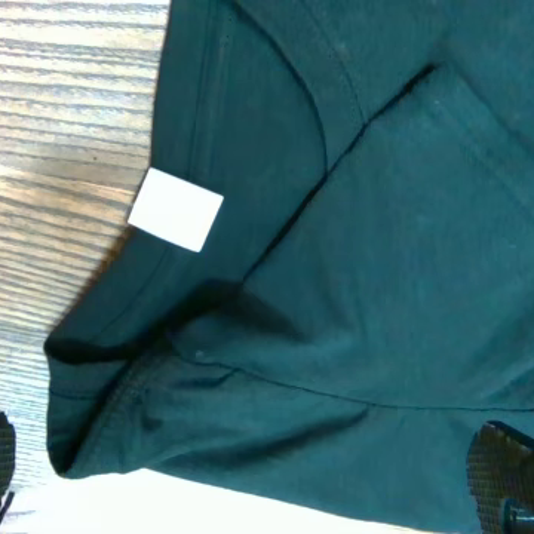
> Width of the white label located at column 175, row 206 greater than 5 centimetres? Reply YES or NO.
NO
> Let me know the depth of the black T-shirt located at column 448, row 276. Roughly is fine.
23 centimetres
